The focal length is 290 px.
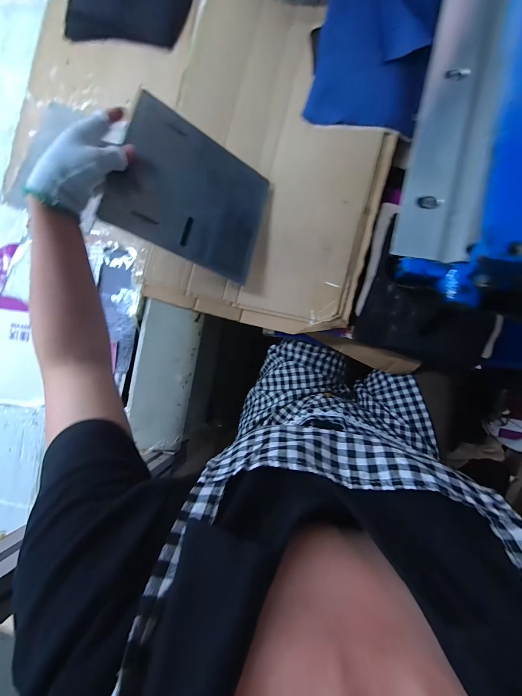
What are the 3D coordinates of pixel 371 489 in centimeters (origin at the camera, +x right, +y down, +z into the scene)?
(8.8, 11.3, 23.1)

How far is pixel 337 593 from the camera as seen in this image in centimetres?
16.4

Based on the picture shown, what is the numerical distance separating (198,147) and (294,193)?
167 millimetres

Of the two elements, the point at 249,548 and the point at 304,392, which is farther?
the point at 304,392

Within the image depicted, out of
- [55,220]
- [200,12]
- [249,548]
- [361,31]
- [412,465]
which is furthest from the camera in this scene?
[200,12]

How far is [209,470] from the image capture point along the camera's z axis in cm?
24.7

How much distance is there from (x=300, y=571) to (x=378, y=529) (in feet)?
0.191

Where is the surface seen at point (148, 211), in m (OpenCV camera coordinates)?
(-0.149, -0.182, 0.384)

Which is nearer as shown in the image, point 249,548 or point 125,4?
point 249,548

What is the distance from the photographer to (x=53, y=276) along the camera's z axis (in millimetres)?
322

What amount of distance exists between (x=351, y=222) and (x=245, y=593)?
18.88 inches

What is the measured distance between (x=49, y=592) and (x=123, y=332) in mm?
450

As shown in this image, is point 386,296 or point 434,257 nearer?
point 434,257

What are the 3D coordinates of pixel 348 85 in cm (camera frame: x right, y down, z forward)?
(13.9, -42.0, 46.0)

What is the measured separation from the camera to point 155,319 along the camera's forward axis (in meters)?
0.527

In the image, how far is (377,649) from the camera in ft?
0.457

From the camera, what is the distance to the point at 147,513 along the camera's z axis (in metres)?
0.184

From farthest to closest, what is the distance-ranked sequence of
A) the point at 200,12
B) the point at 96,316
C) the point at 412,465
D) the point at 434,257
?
the point at 200,12 > the point at 96,316 > the point at 434,257 > the point at 412,465

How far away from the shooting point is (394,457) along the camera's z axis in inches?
10.04

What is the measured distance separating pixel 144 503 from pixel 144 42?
0.809 m

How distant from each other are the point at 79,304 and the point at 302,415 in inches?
14.19

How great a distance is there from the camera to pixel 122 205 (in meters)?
0.369

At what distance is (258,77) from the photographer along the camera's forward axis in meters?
0.521
